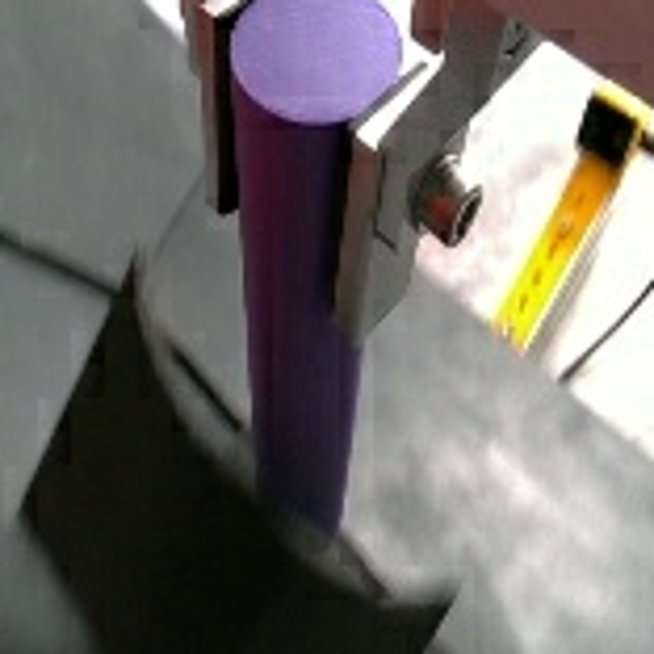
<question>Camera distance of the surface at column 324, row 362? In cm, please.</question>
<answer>Somewhere near 15.3 cm.</answer>
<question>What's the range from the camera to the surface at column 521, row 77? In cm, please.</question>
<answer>About 63.7 cm from the camera.</answer>
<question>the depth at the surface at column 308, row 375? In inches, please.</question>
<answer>The depth is 6.1 in.</answer>
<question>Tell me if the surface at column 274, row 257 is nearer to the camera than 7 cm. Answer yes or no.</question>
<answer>no</answer>
